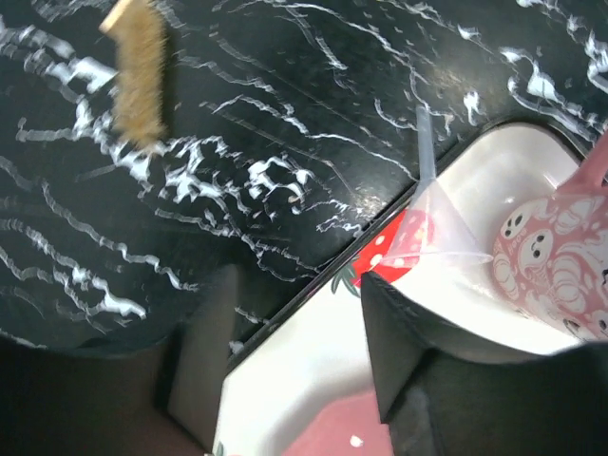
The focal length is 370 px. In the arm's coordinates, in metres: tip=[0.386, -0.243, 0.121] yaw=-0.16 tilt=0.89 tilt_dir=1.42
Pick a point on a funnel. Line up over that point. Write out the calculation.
Funnel: at (433, 232)
Where the gripper would land: (303, 262)
Offset right in the picture ~ 0.086 m
Offset up in the picture ~ 0.022 m
Picture right, in the arm's axes = (cos(yaw), sin(yaw)) = (cos(-0.16), sin(-0.16)) = (0.987, -0.159)
Picture up, in the arm's axes = (-sin(yaw), cos(yaw)) = (0.159, 0.987)
Move = offset right * picture right + offset up * picture up = 0.086 * (0.987, -0.159) + 0.022 * (0.159, 0.987) = (0.088, 0.008) m
Goal = tip + move = (0.386, -0.243) + (0.088, 0.008) = (0.474, -0.235) m
Length of the move = sqrt(0.088**2 + 0.008**2) = 0.088 m
Already lined up (within 0.02 m)? 0.088 >= 0.02, so no
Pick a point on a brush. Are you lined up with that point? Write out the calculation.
Brush: at (134, 23)
Where the gripper would land: (303, 262)
Offset right in the picture ~ -0.109 m
Offset up in the picture ~ 0.153 m
Picture right, in the arm's axes = (cos(yaw), sin(yaw)) = (cos(-0.16), sin(-0.16)) = (0.987, -0.159)
Picture up, in the arm's axes = (-sin(yaw), cos(yaw)) = (0.159, 0.987)
Move = offset right * picture right + offset up * picture up = -0.109 * (0.987, -0.159) + 0.153 * (0.159, 0.987) = (-0.083, 0.168) m
Goal = tip + move = (0.386, -0.243) + (-0.083, 0.168) = (0.303, -0.075) m
Length of the move = sqrt((-0.083)**2 + 0.168**2) = 0.187 m
Lined up (within 0.02 m)? 0.187 >= 0.02, so no
